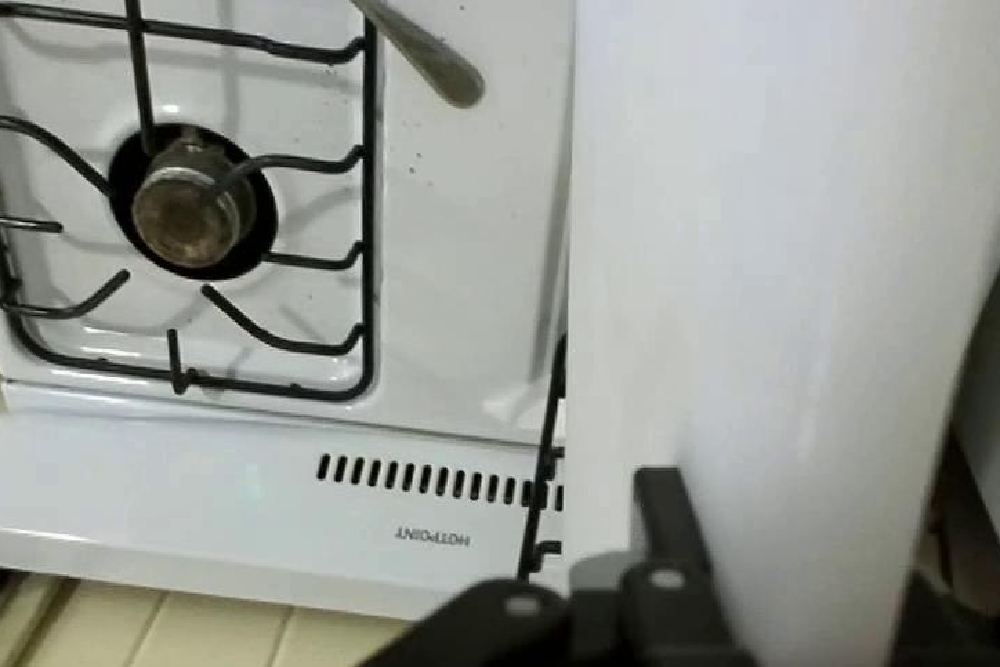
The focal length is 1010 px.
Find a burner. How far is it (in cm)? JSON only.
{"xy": [194, 210], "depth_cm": 59.4}
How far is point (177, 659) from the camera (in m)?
0.617
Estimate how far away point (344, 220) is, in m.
0.605
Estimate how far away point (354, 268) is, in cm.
62.2
